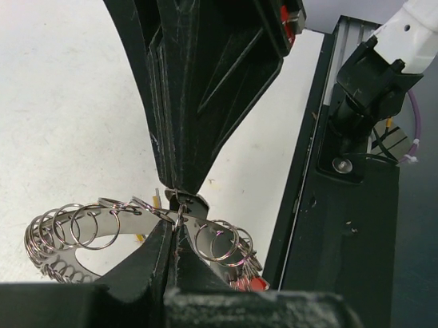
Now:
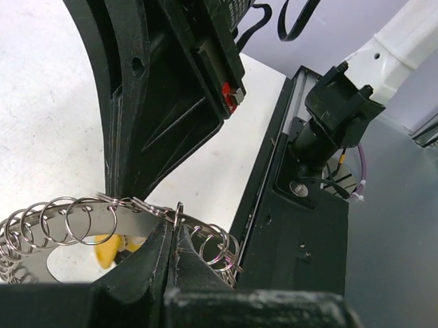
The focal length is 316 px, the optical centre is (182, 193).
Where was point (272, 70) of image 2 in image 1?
[308, 32]
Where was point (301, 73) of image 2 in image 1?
[342, 23]
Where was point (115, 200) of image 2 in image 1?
moved
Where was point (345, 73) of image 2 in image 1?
[375, 48]
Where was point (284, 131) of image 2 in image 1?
[326, 101]
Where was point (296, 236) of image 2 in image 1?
[341, 214]
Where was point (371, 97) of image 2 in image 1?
[403, 71]
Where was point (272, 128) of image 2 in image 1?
[313, 100]
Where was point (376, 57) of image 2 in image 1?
[407, 28]
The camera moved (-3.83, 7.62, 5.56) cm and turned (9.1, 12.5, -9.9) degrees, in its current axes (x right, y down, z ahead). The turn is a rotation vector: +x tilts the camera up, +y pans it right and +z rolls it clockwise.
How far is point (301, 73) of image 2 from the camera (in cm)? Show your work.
Same point in image 1: (342, 23)
Lens distortion: small
Corrected for the turn = (342, 23) rotated by (-9.1, -12.5, 9.9) degrees = (275, 114)
Disparity in y = 114 - 73 = 41 px
Pixels from centre = 114 - 193 = -79 px
Depth = (focal length * move down - pixels from centre * move ahead) / disparity = (316 * 7.62 - (-79) * 5.56) / 41 = (2407.92 - (-439.24)) / 41 = 2847.16 / 41 = 69.4 cm
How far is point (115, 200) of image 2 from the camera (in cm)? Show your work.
Same point in image 1: it moved, so can't triangulate
Depth by eye ~ 14.9 cm
